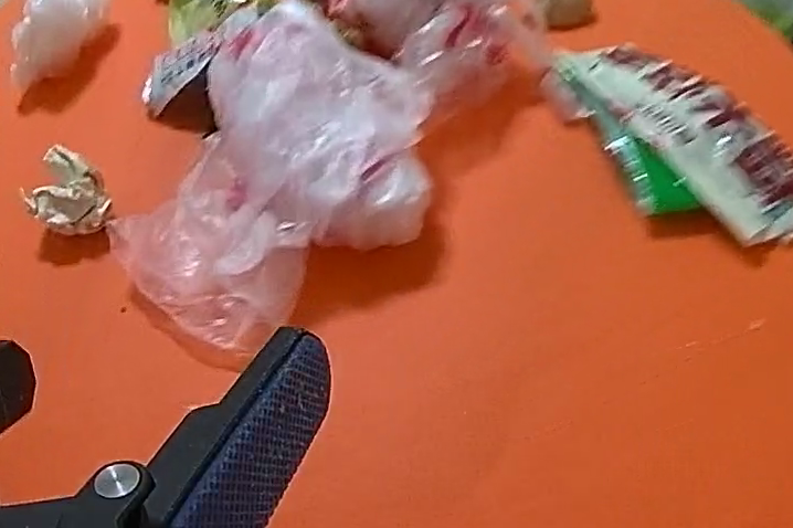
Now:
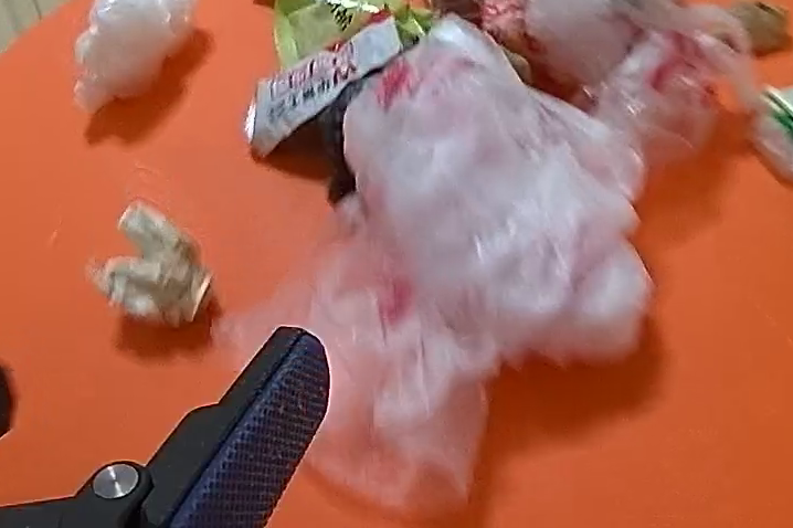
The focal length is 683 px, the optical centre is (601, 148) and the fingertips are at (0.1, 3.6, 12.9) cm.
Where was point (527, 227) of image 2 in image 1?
[331, 141]
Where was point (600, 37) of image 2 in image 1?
[411, 11]
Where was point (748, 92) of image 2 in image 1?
[540, 54]
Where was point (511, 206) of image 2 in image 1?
[321, 127]
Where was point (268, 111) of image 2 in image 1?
[160, 79]
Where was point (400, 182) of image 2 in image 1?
[243, 113]
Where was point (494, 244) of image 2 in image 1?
[305, 153]
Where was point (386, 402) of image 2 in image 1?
[222, 266]
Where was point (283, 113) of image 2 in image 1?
[171, 79]
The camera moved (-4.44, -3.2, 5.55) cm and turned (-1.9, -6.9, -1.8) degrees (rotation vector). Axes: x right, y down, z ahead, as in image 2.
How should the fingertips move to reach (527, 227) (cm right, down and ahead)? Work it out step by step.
In image 1: (331, 141)
Lens distortion: small
Corrected for the turn = (331, 141) rotated by (1.9, 6.9, 1.8) degrees = (423, 112)
Parallax in y = 112 − 227 = -115 px
Pixels from centre = 112 − 148 = -36 px
Depth = (focal length × move down − pixels from centre × move ahead) / parallax = (683 × (-3.2) − (-36) × 5.55) / (-115) = (-2185.6 − (-199.8)) / (-115) = -1985.8 / (-115) = 17.3 cm
Right of the camera = (x − centre x) × depth / focal length = (527 − 601) × 17.3 / 683 = -1.9 cm
Down from the camera = (y − centre y) × depth / focal length = (227 − 148) × 17.3 / 683 = 2.0 cm
From the fingertips = (right, down, depth) − fingertips = (-1.9, 2.0, 17.3) − (0.1, 3.6, 12.9) = (-2.0, -1.6, 4.4) cm
Between the fingers? no
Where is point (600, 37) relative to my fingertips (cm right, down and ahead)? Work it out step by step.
In image 1: (411, 11)
Lens distortion: too large to triangulate
Depth ≈ 21.6 cm
Right of the camera = (x − centre x) × depth / focal length = (600 − 601) × 21.6 / 683 = 0.0 cm
Down from the camera = (y − centre y) × depth / focal length = (37 − 148) × 21.6 / 683 = -3.5 cm
From the fingertips = (right, down, depth) − fingertips = (0.0, -3.5, 21.6) − (0.1, 3.6, 12.9) = (-0.1, -7.1, 8.7) cm
Between the fingers? no
